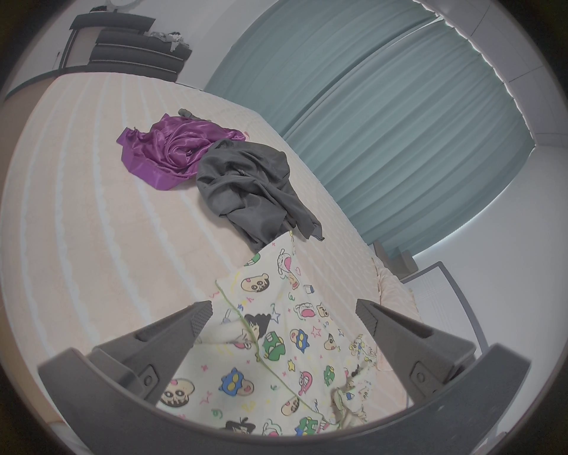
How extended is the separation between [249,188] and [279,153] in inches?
6.25

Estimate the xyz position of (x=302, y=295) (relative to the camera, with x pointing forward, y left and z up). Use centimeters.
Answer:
(33.1, -4.6, -15.6)

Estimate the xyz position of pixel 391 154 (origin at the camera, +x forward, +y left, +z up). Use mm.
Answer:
(1064, -934, 627)

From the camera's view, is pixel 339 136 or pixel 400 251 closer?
pixel 339 136

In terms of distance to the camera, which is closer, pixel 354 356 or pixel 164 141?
pixel 164 141

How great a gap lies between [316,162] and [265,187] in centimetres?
122.2

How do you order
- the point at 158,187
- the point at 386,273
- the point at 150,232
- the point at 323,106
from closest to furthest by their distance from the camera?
1. the point at 150,232
2. the point at 158,187
3. the point at 386,273
4. the point at 323,106

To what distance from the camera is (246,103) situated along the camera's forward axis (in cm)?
147.8

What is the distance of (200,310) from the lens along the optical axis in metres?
0.08

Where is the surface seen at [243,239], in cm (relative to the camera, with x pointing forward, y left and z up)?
(31.9, 8.3, -2.5)

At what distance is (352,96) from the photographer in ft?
3.34

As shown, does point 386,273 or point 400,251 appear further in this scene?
point 400,251

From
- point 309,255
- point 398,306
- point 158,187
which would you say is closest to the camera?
point 158,187

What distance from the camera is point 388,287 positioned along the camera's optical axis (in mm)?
715

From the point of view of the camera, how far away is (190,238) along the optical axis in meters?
0.24

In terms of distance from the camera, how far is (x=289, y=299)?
30.6 cm

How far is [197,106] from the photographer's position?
0.51m

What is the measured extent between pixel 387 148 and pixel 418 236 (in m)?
0.90

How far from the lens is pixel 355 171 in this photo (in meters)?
1.25

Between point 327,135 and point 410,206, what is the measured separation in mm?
1007

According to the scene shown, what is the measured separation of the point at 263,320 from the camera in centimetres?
21.3

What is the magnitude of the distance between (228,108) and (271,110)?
0.85m

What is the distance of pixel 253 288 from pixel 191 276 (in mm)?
103
